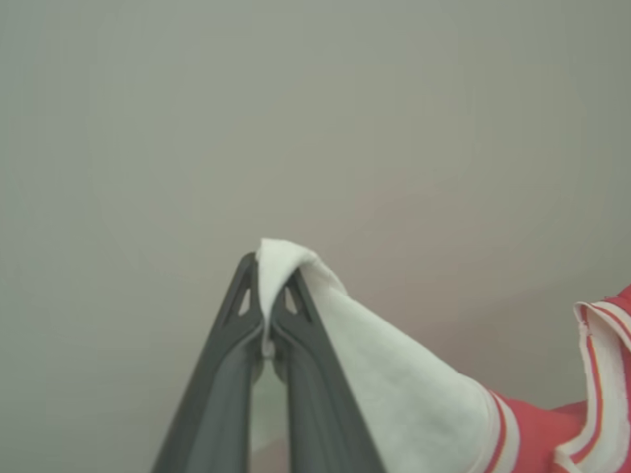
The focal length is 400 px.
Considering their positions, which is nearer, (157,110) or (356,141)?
(157,110)

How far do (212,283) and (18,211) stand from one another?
0.149 m

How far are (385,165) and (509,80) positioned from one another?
14.1cm

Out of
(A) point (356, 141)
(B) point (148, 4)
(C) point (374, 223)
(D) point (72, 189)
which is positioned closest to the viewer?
(B) point (148, 4)

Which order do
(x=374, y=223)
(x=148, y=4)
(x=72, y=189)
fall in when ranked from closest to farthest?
(x=148, y=4)
(x=72, y=189)
(x=374, y=223)

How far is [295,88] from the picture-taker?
27.0 centimetres

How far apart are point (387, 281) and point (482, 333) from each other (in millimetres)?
177

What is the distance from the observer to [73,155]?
0.239 meters

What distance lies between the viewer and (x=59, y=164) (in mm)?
238

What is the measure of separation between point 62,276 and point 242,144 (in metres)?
0.166

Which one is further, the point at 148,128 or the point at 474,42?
the point at 474,42

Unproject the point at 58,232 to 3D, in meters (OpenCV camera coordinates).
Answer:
(-0.182, -0.003, 0.253)

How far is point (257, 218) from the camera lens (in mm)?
296

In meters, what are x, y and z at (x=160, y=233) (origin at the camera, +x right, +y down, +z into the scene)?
(-0.114, -0.002, 0.277)

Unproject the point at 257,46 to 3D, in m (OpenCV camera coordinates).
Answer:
(-0.038, -0.124, 0.253)

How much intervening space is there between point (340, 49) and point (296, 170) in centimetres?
9.0

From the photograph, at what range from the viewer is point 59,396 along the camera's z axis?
308 mm

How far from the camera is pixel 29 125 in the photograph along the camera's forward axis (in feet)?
0.737

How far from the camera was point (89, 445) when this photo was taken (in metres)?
0.355

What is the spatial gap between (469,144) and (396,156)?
78mm

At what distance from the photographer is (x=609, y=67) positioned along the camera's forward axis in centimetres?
44.2

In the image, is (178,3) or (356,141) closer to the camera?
(178,3)

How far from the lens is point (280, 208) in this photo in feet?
1.003
